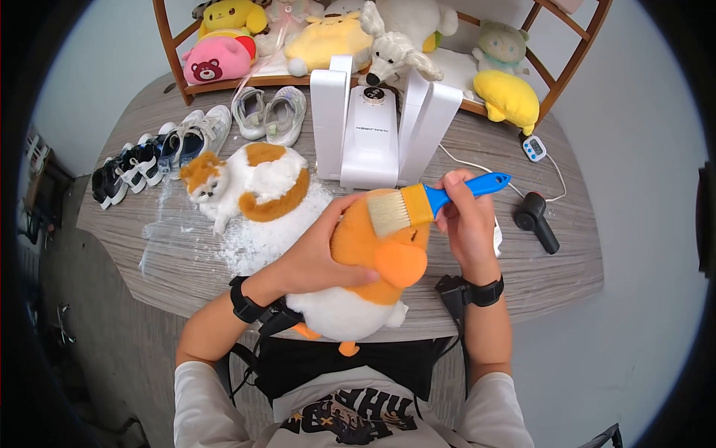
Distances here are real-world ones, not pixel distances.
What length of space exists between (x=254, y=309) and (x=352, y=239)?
0.149 m

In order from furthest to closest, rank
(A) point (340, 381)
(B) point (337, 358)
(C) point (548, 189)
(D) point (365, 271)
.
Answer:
(C) point (548, 189), (B) point (337, 358), (A) point (340, 381), (D) point (365, 271)

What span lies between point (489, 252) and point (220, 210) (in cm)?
40.3

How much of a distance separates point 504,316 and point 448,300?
0.334 ft

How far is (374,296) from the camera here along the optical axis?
0.811 ft

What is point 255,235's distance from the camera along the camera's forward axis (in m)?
0.347

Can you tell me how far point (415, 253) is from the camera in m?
0.248

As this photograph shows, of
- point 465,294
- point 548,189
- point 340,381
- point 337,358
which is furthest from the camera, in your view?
point 548,189

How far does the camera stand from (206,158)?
26.4cm

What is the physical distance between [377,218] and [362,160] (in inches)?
5.71

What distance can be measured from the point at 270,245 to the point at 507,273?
439 mm

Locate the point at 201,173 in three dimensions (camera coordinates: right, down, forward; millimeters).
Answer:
(-239, -67, 264)

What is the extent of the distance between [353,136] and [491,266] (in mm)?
279

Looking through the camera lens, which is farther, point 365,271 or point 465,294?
point 465,294

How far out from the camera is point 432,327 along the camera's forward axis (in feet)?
1.099

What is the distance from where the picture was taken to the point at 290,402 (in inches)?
12.14

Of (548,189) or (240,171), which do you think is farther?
(548,189)

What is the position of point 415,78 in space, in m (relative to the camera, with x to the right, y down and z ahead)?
(0.076, -0.218, 0.298)

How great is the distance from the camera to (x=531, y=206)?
0.384 m

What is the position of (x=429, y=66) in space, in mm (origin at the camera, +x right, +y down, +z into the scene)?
(82, -198, 240)

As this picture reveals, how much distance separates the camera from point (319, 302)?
24.2cm

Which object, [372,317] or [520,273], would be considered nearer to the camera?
[372,317]

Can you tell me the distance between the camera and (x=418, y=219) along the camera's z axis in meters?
0.235
